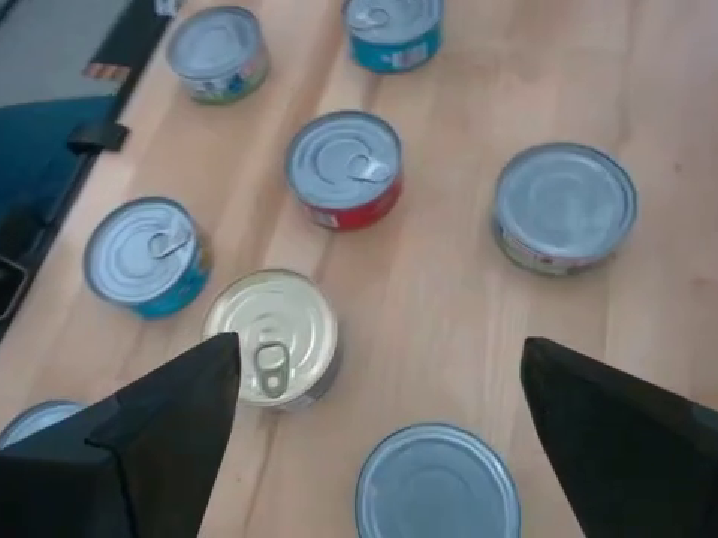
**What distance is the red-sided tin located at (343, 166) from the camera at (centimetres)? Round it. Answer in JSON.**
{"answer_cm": 34}

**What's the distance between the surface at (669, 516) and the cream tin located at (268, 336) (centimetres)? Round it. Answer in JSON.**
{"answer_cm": 24}

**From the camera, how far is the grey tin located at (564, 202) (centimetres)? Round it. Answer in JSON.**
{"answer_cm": 31}

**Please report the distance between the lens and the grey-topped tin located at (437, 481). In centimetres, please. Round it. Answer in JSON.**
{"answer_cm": 25}

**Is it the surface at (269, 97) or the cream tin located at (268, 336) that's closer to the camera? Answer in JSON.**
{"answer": "cream tin located at (268, 336)"}

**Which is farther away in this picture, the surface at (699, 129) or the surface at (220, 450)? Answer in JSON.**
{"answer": "surface at (699, 129)"}

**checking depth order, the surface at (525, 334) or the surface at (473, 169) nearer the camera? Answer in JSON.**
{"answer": "surface at (525, 334)"}

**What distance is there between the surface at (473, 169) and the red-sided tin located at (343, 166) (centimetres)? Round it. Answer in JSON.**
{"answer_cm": 10}

